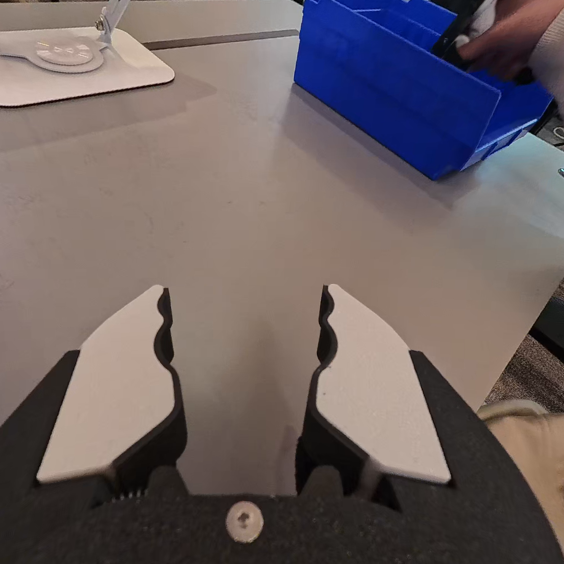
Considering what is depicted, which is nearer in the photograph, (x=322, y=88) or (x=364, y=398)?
(x=364, y=398)

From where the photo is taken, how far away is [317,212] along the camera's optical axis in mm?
323

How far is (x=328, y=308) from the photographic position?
12.1cm

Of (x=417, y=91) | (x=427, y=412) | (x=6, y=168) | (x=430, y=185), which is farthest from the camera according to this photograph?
(x=430, y=185)

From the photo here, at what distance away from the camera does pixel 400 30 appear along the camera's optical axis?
0.55m

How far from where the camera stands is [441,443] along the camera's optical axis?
6.6 centimetres

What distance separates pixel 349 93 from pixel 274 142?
14.0 cm

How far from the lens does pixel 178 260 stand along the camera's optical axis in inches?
9.49

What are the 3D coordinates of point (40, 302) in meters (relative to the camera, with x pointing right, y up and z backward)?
(-0.164, -0.014, -0.190)

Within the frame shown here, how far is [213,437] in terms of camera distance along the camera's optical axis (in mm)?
170

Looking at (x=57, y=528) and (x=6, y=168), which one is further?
(x=6, y=168)

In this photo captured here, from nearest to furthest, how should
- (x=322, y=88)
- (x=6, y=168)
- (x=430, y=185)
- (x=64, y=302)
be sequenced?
(x=64, y=302), (x=6, y=168), (x=430, y=185), (x=322, y=88)

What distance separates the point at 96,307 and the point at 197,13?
63.1cm

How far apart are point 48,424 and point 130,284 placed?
0.561 feet

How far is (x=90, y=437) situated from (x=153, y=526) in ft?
0.09

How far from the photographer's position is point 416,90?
38.1cm

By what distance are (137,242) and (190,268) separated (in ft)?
0.16

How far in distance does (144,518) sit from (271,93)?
20.31 inches

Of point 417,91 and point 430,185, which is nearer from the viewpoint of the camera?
point 417,91

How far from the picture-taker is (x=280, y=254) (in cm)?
27.5

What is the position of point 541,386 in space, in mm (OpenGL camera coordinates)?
(968, -403, -1242)

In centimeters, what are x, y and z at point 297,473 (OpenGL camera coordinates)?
(0.8, -11.2, -17.1)

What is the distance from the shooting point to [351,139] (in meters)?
0.43
